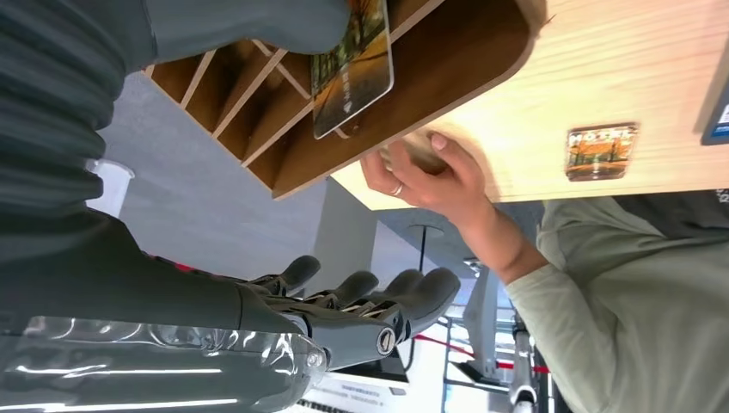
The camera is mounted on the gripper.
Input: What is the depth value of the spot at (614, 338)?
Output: About 0.502 metres.
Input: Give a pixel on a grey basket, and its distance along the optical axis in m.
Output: The camera can't see the grey basket from here.
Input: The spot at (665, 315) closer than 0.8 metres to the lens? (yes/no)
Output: Yes.
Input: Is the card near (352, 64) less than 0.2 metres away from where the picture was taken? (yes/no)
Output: Yes.
